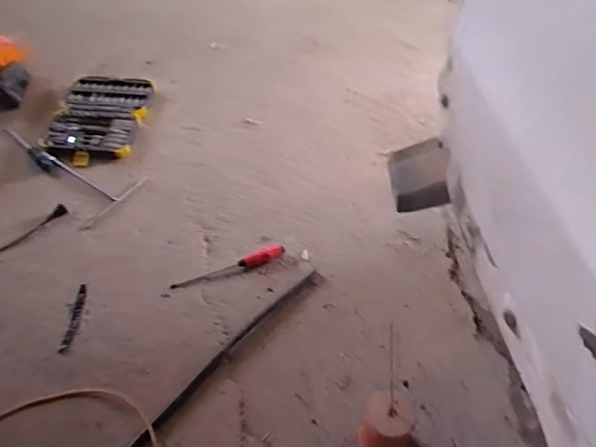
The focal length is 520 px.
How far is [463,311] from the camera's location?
1143 mm

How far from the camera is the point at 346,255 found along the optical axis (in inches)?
48.33

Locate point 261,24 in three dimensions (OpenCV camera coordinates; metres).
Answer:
(-0.132, -0.714, 1.871)

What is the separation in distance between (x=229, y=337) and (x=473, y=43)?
76.5 cm

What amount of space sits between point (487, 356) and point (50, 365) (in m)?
0.887

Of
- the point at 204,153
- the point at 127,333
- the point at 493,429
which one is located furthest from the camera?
the point at 204,153

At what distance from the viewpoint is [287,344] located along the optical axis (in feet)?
3.541

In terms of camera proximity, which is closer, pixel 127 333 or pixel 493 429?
pixel 493 429

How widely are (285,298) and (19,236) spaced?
0.661 m

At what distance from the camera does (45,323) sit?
3.708 feet

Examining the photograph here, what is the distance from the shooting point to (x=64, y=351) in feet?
3.474

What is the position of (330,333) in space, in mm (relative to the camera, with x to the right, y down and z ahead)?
(69, 229, 1091)

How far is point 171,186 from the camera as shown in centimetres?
132.6

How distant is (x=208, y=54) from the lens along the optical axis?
1795mm

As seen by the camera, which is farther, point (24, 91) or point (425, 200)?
point (24, 91)

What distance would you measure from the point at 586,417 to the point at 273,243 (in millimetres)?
870

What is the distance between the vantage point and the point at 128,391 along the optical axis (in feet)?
3.329

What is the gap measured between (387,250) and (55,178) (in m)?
0.868

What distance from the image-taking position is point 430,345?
1.098 meters

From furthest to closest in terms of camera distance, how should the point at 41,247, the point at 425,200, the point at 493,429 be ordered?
the point at 41,247 → the point at 493,429 → the point at 425,200

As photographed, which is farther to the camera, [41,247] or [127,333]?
[41,247]

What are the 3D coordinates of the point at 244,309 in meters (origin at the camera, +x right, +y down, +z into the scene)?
(-0.114, 0.183, 1.114)

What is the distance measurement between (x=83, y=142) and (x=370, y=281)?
0.867m
